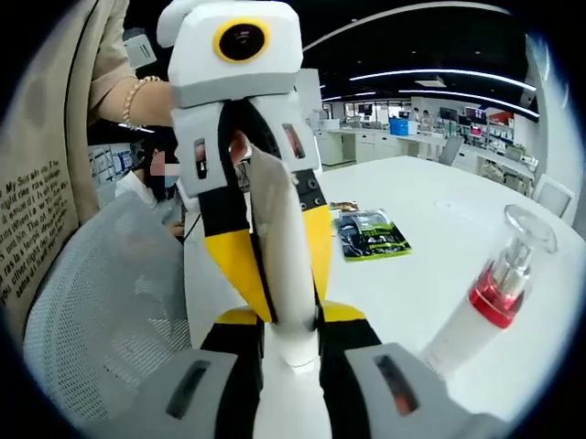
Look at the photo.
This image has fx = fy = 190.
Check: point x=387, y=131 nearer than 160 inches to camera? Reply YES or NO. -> YES
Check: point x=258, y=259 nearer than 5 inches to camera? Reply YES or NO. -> YES
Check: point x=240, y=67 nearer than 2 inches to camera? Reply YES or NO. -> NO
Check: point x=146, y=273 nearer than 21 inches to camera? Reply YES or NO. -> YES
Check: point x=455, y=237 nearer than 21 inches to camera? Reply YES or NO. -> YES
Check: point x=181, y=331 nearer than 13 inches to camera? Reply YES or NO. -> YES
